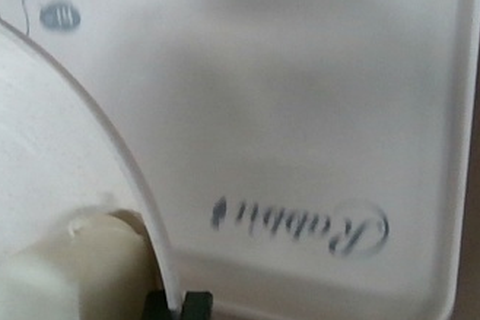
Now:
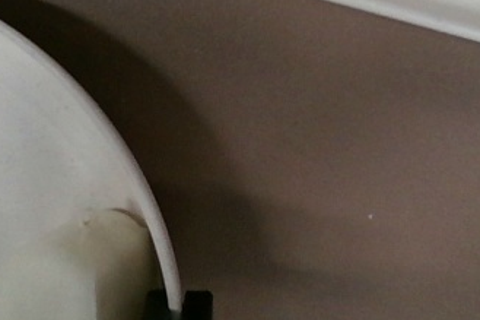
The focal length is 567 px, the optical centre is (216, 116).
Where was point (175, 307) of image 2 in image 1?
on the gripper
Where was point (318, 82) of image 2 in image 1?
out of view
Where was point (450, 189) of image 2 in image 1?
out of view
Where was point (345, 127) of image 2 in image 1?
out of view
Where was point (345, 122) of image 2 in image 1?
out of view
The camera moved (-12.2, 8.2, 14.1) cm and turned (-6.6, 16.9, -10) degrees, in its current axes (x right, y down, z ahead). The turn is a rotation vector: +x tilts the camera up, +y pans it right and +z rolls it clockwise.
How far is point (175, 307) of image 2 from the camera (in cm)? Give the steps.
In image 1: it moves with the camera, so can't triangulate
Depth ≈ 14.3 cm
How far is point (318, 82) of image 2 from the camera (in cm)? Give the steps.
In image 1: out of view, so can't triangulate
Depth ≈ 15.7 cm
